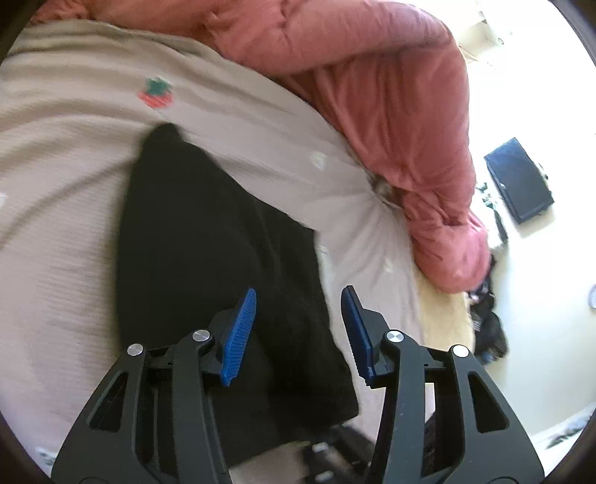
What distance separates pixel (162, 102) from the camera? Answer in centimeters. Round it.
I'd say 21 centimeters.

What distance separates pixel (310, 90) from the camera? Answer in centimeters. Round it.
I'd say 42 centimeters.

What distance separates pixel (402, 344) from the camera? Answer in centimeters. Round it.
I'd say 7 centimeters.

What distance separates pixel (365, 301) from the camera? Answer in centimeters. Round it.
I'd say 32 centimeters.

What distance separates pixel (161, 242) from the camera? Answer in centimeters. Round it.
I'd say 15 centimeters.

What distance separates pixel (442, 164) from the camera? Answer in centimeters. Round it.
I'd say 38 centimeters.

